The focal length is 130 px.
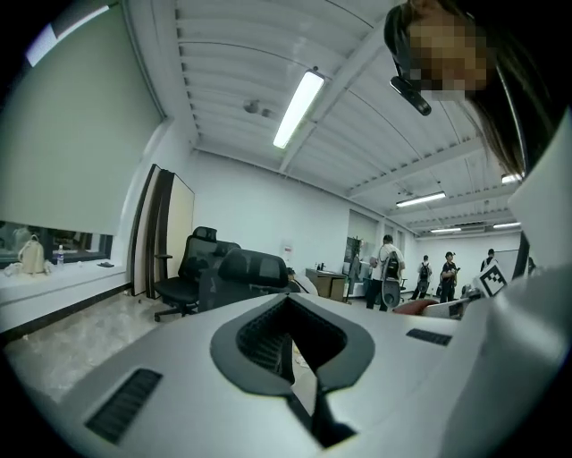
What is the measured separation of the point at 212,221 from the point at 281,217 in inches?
57.49

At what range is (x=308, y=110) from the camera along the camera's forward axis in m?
1.500

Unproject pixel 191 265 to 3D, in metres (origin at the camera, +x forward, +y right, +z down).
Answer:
(1.511, -1.236, 0.489)

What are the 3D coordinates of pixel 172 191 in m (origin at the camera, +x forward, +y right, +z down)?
(1.604, -1.671, -0.525)

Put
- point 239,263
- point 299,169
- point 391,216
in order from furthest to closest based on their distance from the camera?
point 391,216
point 299,169
point 239,263

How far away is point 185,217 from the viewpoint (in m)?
2.068

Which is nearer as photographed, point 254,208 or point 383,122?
point 383,122

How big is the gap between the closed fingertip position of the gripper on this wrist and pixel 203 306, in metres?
0.645

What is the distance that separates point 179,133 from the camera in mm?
1725

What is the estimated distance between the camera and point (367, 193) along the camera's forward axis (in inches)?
132.64

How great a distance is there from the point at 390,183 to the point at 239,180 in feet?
10.651

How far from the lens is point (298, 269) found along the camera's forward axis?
3005mm

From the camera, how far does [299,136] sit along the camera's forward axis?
1861mm

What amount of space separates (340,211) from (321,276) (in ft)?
6.125

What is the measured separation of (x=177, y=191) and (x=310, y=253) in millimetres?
2907

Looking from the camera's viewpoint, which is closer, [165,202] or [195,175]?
[165,202]

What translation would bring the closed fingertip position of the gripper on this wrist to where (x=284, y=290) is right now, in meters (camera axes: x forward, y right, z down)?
(0.578, -0.021, 0.283)

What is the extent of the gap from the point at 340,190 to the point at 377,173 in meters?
1.109

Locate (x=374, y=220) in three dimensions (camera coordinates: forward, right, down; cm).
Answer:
(413.4, 295.2, -24.2)

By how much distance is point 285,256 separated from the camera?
2.866 m

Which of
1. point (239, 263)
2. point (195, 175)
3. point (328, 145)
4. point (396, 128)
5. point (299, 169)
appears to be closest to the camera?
point (239, 263)

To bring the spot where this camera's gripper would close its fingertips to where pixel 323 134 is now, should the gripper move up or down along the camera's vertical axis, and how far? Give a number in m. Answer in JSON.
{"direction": "up", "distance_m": 1.577}

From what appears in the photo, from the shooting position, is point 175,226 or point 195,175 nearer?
point 175,226

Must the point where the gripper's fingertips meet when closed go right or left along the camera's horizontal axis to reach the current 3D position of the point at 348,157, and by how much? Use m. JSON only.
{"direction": "right", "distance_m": 1.169}

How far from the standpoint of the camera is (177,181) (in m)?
1.701

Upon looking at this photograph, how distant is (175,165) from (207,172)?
0.708 metres

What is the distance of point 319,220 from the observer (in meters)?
3.310
